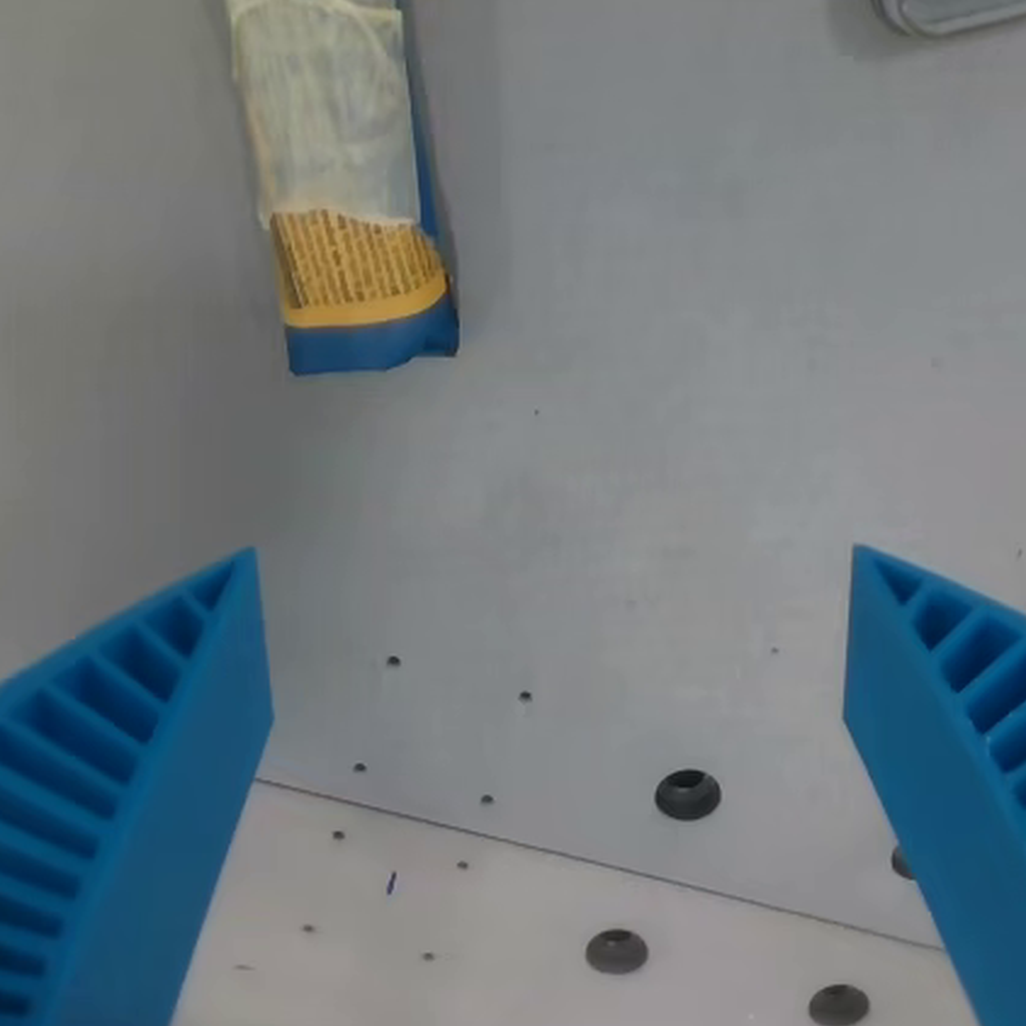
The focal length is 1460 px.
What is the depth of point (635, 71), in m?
0.31
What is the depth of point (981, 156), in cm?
31.6
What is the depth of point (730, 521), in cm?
36.1
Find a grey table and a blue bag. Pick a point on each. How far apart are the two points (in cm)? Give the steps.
Grey table: at (740, 416), depth ≈ 34.7 cm
Blue bag: at (344, 159), depth ≈ 28.8 cm
Difference across the image ≈ 9.6 cm
Depth difference = 34.7 − 28.8 = 5.9 cm
Straight-line distance = √(difference across the image² + depth difference²) = √(9.6² + 5.9²) = 11.3 cm
